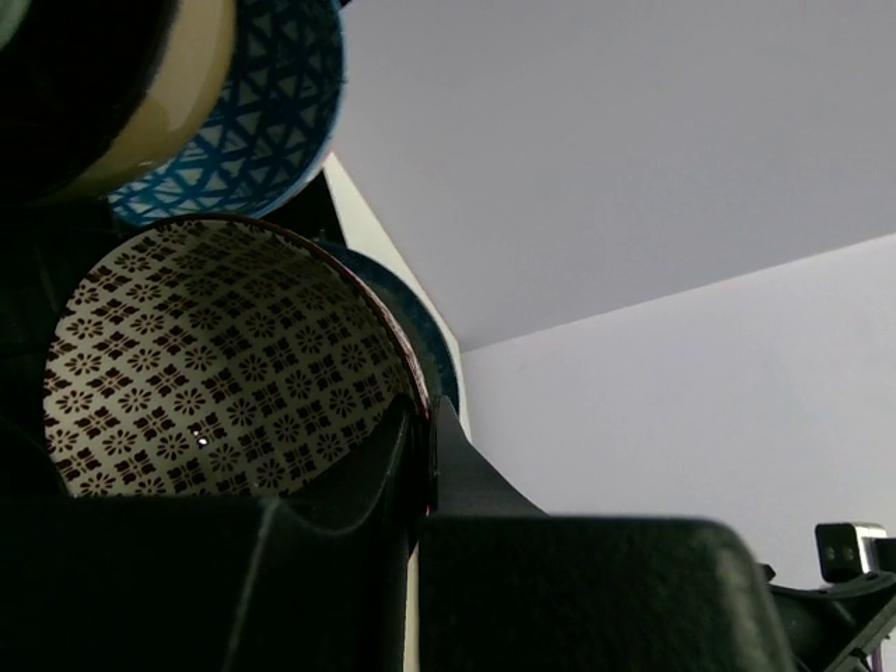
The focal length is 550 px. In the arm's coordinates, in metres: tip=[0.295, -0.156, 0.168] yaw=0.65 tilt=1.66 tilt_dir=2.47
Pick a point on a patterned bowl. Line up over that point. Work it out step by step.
Patterned bowl: at (221, 363)
Going straight down, the gripper lands at: (117, 486)
Offset right in the picture ≈ -0.014 m (measured parallel to the ground, though from here the point appears right of the landing spot)
Offset up in the picture ≈ 0.031 m
Picture right, in the arm's axes = (cos(yaw), sin(yaw)) = (cos(0.65), sin(0.65)) = (0.796, 0.605)
Picture up, in the arm's axes = (-sin(yaw), cos(yaw)) = (-0.605, 0.796)
Move = offset right · picture right + offset up · picture up = -0.014 · (0.796, 0.605) + 0.031 · (-0.605, 0.796) = (-0.030, 0.016) m
New position = tip + move = (0.295, -0.156) + (-0.030, 0.016) = (0.265, -0.140) m
Length of the move = √((-0.030)² + 0.016²) = 0.034 m
Lined up already (within 0.02 m)? 0.034 ≥ 0.02, so no
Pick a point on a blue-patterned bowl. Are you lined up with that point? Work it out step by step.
Blue-patterned bowl: at (259, 147)
Going straight down, the gripper lands at: (117, 486)
Offset right in the picture ≈ -0.056 m (measured parallel to the ground, though from here the point appears right of the landing spot)
Offset up in the picture ≈ 0.133 m
Picture right, in the arm's axes = (cos(yaw), sin(yaw)) = (cos(0.65), sin(0.65)) = (0.796, 0.605)
Picture up, in the arm's axes = (-sin(yaw), cos(yaw)) = (-0.605, 0.796)
Move = offset right · picture right + offset up · picture up = -0.056 · (0.796, 0.605) + 0.133 · (-0.605, 0.796) = (-0.125, 0.072) m
New position = tip + move = (0.295, -0.156) + (-0.125, 0.072) = (0.170, -0.084) m
Length of the move = √((-0.125)² + 0.072²) = 0.144 m
Lined up (within 0.02 m)? 0.144 ≥ 0.02, so no
